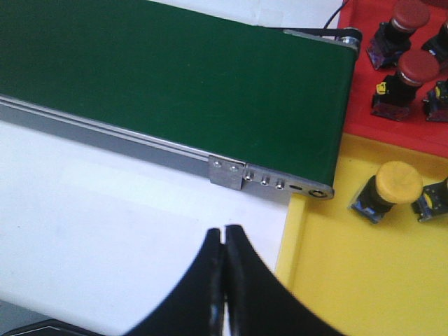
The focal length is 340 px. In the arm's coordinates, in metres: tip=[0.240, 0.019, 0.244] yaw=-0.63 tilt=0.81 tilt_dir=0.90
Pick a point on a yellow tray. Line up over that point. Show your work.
Yellow tray: pixel (374, 279)
Where the gripper would land: (222, 300)
Gap right in the picture ≈ 0.144 m
Gap up in the picture ≈ 0.016 m
Picture right, in the arm's axes = (cos(yaw), sin(yaw)) = (cos(-0.63), sin(-0.63)) = (0.808, -0.589)
Picture up, in the arm's axes = (-sin(yaw), cos(yaw)) = (0.589, 0.808)
Move = gap right * picture right + gap up * picture up = 0.144 * (0.808, -0.589) + 0.016 * (0.589, 0.808) = (0.126, -0.072) m
Target = tip + move = (0.240, 0.019) + (0.126, -0.072) = (0.366, -0.053) m
Distance to move = sqrt(0.126^2 + (-0.072)^2) = 0.145 m
Lined up to begin with (within 0.02 m)? 0.145 >= 0.02, so no
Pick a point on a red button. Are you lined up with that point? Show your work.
Red button: pixel (411, 13)
Where the gripper would land: (222, 300)
Gap right in the picture ≈ 0.199 m
Gap up in the picture ≈ 0.268 m
Picture right, in the arm's axes = (cos(yaw), sin(yaw)) = (cos(-0.63), sin(-0.63)) = (0.808, -0.589)
Picture up, in the arm's axes = (-sin(yaw), cos(yaw)) = (0.589, 0.808)
Move = gap right * picture right + gap up * picture up = 0.199 * (0.808, -0.589) + 0.268 * (0.589, 0.808) = (0.319, 0.099) m
Target = tip + move = (0.240, 0.019) + (0.319, 0.099) = (0.559, 0.118) m
Distance to move = sqrt(0.319^2 + 0.099^2) = 0.334 m
Lined up (within 0.02 m)? 0.334 >= 0.02, so no
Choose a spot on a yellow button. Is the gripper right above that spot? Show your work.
Yellow button: pixel (399, 180)
Where the gripper would land: (222, 300)
Gap right in the picture ≈ 0.149 m
Gap up in the picture ≈ 0.086 m
Picture right, in the arm's axes = (cos(yaw), sin(yaw)) = (cos(-0.63), sin(-0.63)) = (0.808, -0.589)
Picture up, in the arm's axes = (-sin(yaw), cos(yaw)) = (0.589, 0.808)
Move = gap right * picture right + gap up * picture up = 0.149 * (0.808, -0.589) + 0.086 * (0.589, 0.808) = (0.171, -0.018) m
Target = tip + move = (0.240, 0.019) + (0.171, -0.018) = (0.411, 0.001) m
Distance to move = sqrt(0.171^2 + (-0.018)^2) = 0.172 m
Lined up (within 0.02 m)? 0.172 >= 0.02, so no
